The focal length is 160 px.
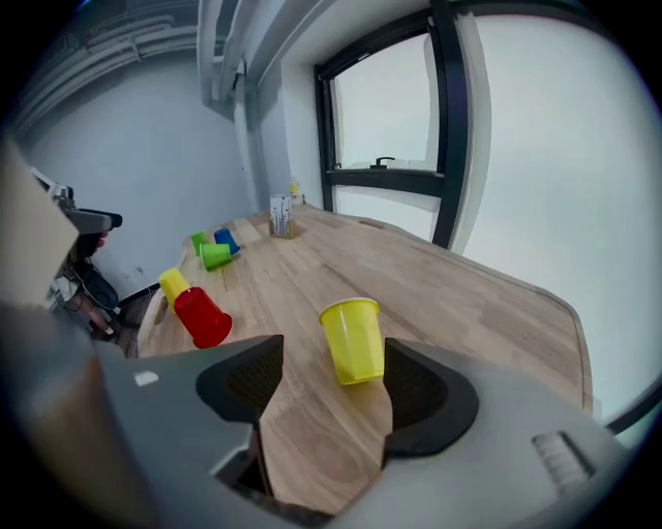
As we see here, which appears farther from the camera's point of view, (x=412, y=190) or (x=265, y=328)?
(x=412, y=190)

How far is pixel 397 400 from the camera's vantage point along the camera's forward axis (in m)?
0.064

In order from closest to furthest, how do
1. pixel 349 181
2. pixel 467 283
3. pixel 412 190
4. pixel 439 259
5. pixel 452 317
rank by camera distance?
1. pixel 452 317
2. pixel 467 283
3. pixel 439 259
4. pixel 412 190
5. pixel 349 181

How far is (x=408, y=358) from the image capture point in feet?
0.202

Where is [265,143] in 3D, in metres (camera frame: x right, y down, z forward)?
(-0.663, -1.156, 1.226)

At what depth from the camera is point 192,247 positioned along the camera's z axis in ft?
1.787

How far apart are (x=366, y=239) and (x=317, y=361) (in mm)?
368

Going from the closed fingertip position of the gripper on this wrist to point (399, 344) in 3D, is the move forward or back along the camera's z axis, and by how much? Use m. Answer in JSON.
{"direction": "back", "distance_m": 0.031}

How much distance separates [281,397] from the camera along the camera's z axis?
136mm

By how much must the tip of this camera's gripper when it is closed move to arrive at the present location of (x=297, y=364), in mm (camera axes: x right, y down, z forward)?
(-38, 73, 64)

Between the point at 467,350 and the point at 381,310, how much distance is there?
138mm

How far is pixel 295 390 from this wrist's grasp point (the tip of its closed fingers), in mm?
104

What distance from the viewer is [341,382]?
0.128 metres

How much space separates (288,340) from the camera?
0.200 meters

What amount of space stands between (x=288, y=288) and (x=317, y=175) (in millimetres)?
1086

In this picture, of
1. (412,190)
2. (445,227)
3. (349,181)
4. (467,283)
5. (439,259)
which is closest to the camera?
(467,283)

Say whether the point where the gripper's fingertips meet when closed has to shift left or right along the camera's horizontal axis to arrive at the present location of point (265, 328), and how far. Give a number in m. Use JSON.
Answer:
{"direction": "left", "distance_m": 0.097}

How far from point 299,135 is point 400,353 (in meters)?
1.269

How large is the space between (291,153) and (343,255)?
96.0 centimetres

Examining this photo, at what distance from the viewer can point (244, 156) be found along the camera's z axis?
123.2cm

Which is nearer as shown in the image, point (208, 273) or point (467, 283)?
point (467, 283)

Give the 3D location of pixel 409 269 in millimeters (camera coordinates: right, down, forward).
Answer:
(164, 15, 320)

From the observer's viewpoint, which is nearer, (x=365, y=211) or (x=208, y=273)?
(x=208, y=273)

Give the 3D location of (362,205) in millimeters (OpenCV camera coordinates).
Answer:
(199, -395, 1033)

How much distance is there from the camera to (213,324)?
0.600ft

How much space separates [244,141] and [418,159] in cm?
152.2

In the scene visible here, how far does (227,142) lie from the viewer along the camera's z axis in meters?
1.296
